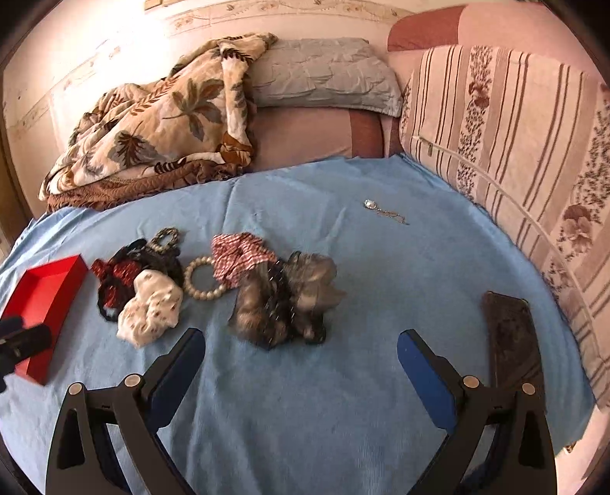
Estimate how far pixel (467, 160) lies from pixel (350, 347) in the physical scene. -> They're about 15.5 inches apart.
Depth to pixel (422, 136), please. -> About 17.6 inches from the camera.
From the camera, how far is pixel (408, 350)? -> Roughly 3.6 inches.
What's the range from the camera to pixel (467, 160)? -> Approximately 13.5 inches.
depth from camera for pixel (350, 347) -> 7.6 inches from the camera.
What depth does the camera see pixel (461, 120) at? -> Approximately 12.9 inches.
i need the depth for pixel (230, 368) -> Maybe 7.1 inches.
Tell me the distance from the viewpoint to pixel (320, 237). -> It's about 12.6 inches away.
